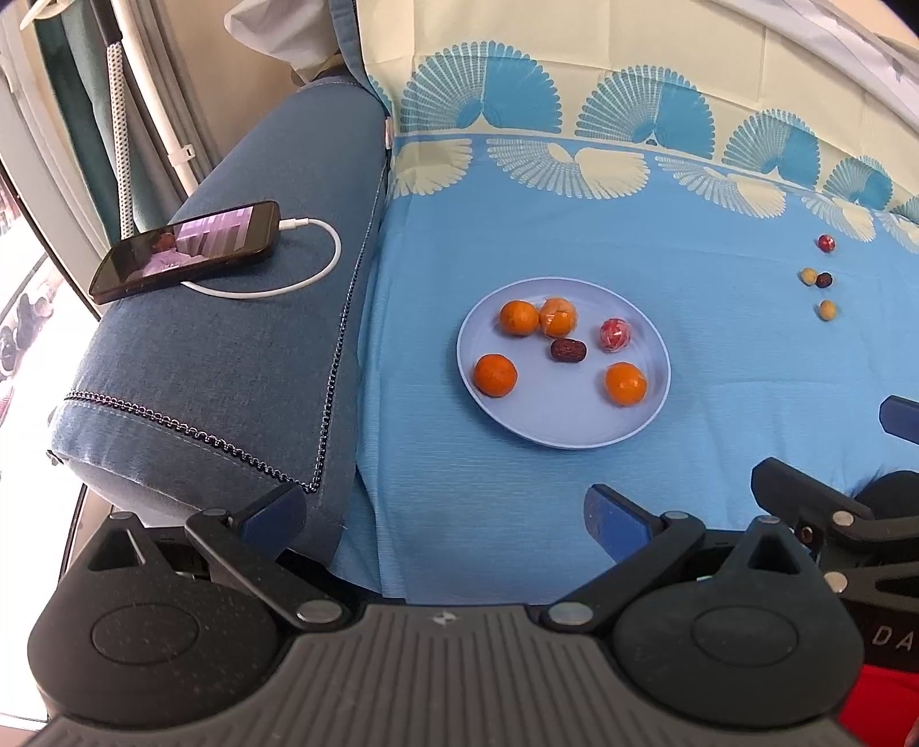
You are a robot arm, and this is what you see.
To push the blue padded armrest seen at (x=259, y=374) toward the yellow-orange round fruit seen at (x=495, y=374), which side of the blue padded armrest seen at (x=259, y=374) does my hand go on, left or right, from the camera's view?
Left.

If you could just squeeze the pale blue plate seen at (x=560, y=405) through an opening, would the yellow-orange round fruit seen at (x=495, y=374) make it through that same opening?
Yes.

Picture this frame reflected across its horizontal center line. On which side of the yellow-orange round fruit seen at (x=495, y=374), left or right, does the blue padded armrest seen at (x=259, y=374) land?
Left.

